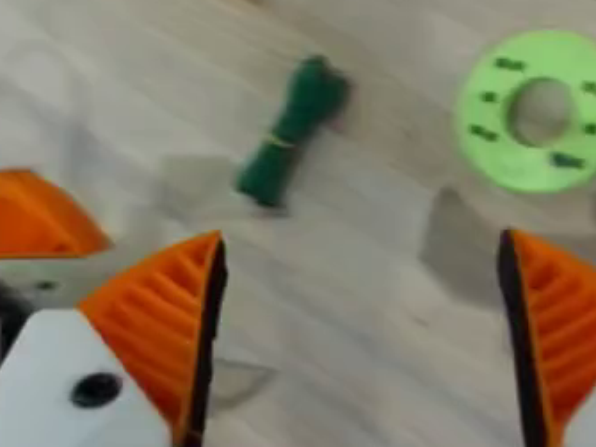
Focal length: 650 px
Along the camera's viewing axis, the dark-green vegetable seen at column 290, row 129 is 39.9 cm out.
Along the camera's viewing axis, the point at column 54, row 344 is 13.2 cm out.
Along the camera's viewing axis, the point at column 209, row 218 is 45.8 cm out.
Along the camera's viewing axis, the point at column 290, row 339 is 44.0 cm out.
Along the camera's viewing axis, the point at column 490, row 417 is 38.8 cm out.
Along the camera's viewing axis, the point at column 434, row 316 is 39.5 cm out.
